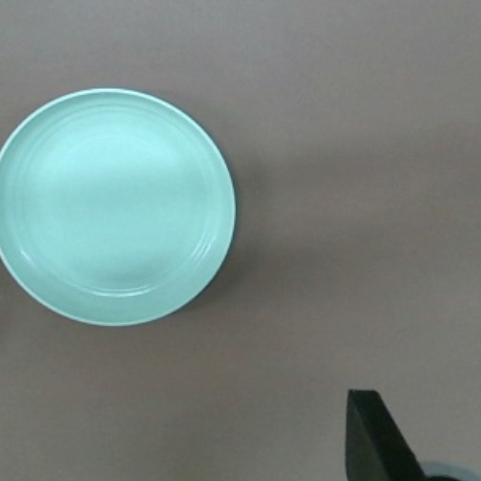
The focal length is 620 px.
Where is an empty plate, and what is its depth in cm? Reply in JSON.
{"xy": [111, 208], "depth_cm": 51.4}
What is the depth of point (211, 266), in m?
0.51
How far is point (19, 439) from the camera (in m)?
0.56
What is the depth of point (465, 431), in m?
0.57
